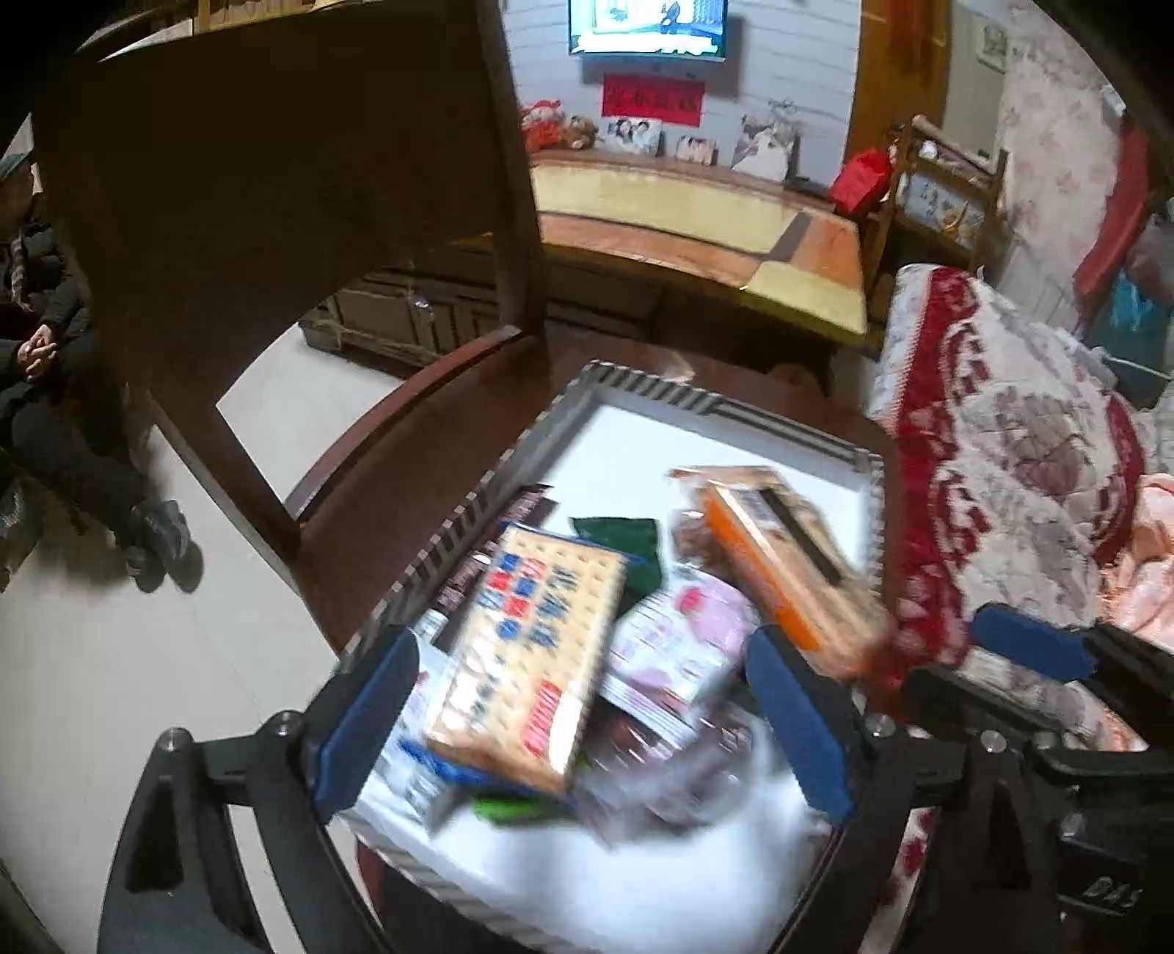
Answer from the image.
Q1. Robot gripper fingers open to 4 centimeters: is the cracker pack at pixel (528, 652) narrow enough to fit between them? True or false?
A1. false

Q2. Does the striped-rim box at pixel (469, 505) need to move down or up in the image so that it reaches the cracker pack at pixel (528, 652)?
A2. down

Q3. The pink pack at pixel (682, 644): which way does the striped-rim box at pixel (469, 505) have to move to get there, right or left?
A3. right

